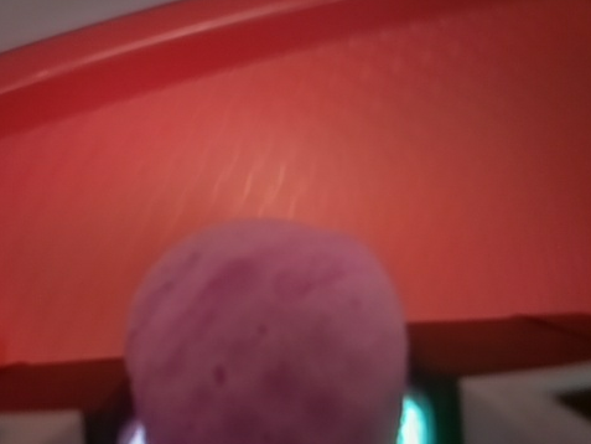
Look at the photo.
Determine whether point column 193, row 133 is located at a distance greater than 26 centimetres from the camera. no
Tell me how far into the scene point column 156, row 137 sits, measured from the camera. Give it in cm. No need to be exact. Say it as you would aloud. fourteen centimetres
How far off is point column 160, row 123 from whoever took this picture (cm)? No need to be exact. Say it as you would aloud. fourteen centimetres
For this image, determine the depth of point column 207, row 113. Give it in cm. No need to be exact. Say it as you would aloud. fourteen centimetres
